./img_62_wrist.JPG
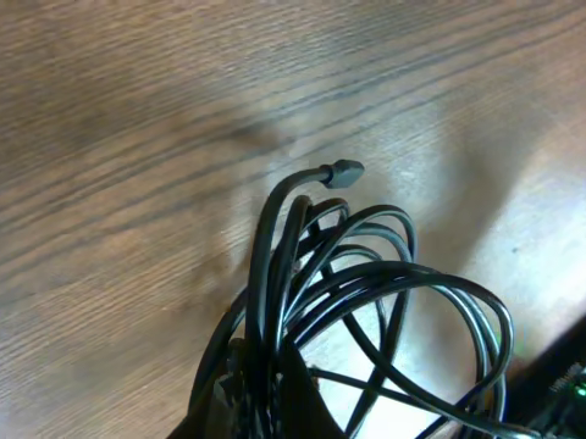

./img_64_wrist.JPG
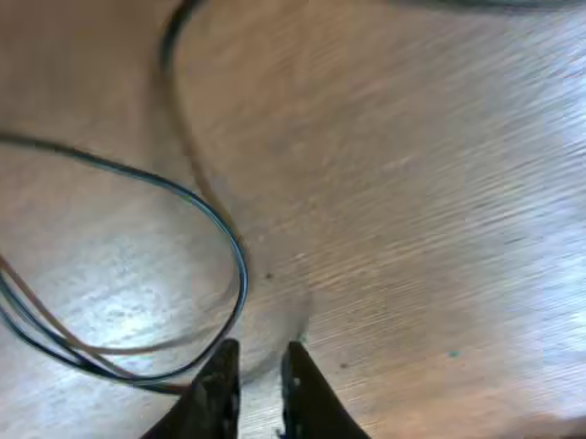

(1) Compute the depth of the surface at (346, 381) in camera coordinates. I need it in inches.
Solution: 7.9 inches
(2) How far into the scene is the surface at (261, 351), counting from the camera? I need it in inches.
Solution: 7.6 inches
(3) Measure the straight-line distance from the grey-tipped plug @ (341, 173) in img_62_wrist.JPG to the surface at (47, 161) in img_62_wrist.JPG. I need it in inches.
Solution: 4.8 inches
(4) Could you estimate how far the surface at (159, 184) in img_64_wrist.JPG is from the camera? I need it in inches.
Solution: 6.1 inches
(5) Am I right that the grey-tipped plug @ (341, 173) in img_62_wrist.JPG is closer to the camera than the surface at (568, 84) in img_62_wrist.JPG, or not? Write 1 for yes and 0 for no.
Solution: 1
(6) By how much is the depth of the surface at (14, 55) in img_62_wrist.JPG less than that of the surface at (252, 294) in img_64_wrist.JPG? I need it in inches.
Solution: 2.3 inches
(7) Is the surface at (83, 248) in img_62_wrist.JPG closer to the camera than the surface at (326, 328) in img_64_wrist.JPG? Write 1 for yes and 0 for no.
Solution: 1
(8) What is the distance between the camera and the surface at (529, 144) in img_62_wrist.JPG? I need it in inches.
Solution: 10.9 inches
